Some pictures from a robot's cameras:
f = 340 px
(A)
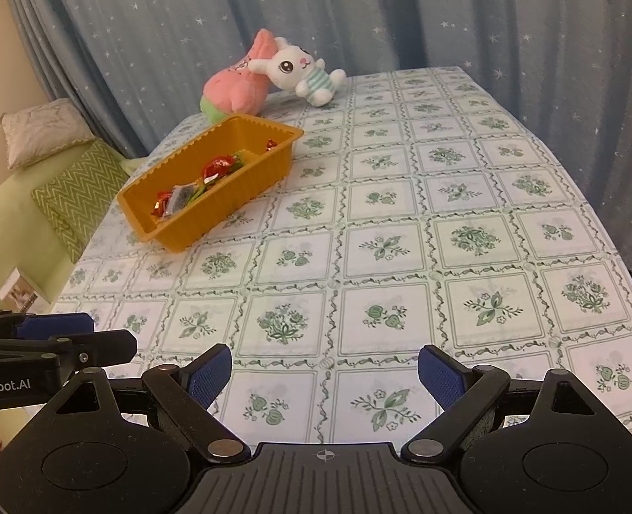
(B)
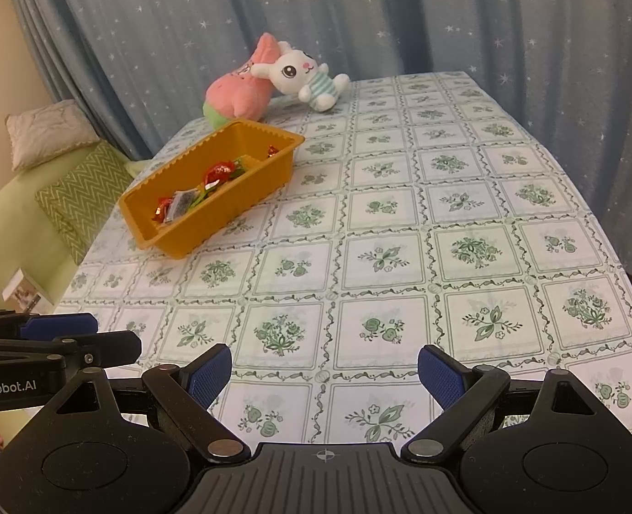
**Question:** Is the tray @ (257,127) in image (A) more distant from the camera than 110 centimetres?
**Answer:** no

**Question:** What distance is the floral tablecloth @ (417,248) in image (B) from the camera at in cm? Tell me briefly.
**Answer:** Estimated at 35.7 centimetres.

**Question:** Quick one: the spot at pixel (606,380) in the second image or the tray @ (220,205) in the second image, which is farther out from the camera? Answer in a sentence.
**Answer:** The more distant is the tray @ (220,205) in the second image.

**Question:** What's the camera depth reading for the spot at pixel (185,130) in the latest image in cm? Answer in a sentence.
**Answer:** I'd estimate 88.4 centimetres.

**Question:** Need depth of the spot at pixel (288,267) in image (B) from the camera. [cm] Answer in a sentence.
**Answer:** The camera is 39.0 centimetres from the spot at pixel (288,267) in image (B).

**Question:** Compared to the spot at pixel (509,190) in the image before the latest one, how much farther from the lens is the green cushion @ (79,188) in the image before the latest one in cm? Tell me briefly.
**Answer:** Around 75.9 centimetres deeper.

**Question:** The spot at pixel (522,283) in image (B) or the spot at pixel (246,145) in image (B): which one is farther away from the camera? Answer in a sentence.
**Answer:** I'd go with the spot at pixel (246,145) in image (B).

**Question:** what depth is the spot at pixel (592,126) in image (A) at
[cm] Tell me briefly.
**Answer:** 65.8 centimetres or so.

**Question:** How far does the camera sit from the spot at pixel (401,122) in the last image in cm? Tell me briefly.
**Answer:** 56.7 centimetres from the camera.

